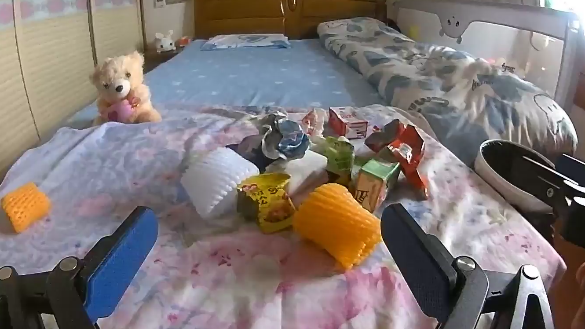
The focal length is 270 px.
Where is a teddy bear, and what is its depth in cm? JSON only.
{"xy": [125, 96], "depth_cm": 57.5}
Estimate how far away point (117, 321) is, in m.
0.165
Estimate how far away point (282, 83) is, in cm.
109.3
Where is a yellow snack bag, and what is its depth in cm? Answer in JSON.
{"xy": [264, 202], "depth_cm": 27.1}
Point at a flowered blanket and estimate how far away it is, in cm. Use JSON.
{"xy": [469, 100], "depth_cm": 54.3}
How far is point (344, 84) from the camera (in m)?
1.075
